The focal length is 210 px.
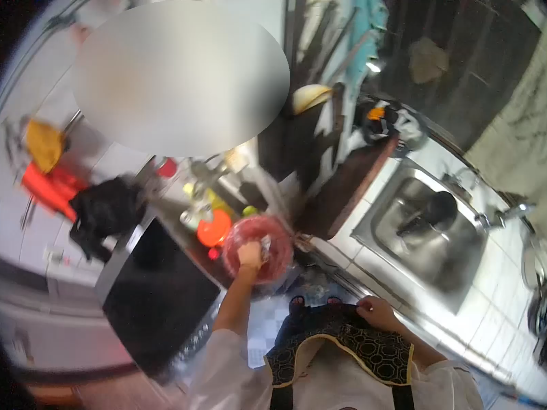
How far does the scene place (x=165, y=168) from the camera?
0.825 metres

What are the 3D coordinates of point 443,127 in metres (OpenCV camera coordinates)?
(0.717, -0.348, 0.641)

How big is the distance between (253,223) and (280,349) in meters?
0.438

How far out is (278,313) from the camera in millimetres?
1268

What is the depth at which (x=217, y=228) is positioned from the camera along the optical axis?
73.3cm

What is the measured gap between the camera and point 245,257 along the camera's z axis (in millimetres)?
593

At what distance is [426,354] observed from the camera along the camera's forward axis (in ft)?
0.887

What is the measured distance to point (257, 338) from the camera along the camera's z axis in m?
1.226

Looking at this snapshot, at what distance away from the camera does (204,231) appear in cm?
73.8

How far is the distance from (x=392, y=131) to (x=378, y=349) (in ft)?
2.299

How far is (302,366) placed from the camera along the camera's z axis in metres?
0.239

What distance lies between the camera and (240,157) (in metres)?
0.321

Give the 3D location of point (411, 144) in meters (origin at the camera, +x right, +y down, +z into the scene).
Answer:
(0.499, -0.230, 0.631)

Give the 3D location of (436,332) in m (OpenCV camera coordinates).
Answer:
(0.535, 0.435, 0.447)

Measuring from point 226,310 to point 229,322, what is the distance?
1.29 inches
